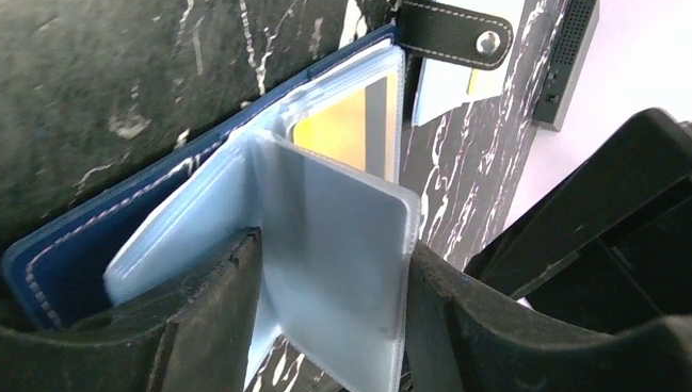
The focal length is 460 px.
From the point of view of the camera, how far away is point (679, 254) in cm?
14.6

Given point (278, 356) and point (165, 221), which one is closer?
point (165, 221)

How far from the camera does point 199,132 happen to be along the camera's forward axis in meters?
0.123

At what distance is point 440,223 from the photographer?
361 mm

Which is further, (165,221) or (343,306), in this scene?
(343,306)

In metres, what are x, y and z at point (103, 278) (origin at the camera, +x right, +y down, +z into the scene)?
(-0.057, 0.020, 0.107)

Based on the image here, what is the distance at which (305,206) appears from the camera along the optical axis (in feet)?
0.424

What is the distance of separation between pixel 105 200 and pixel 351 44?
0.347 ft

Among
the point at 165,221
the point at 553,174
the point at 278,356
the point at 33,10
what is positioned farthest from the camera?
the point at 553,174

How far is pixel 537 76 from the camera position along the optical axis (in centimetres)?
50.9

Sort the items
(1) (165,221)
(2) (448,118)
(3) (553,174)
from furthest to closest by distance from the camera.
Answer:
(3) (553,174) > (2) (448,118) > (1) (165,221)

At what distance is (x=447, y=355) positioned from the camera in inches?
3.26

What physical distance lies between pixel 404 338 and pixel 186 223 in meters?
0.067

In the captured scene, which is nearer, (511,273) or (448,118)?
(511,273)

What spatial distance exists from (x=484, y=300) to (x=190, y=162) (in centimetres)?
7.9

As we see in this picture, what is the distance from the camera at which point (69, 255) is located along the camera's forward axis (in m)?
0.098

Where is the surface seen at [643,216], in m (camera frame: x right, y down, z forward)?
(0.097, 0.007, 0.152)

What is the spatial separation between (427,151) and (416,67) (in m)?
0.080

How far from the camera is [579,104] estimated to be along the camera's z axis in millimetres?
636

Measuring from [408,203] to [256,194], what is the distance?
0.162 feet

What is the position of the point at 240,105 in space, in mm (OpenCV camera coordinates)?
(-31, -26, 133)

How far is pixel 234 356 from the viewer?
11.1cm
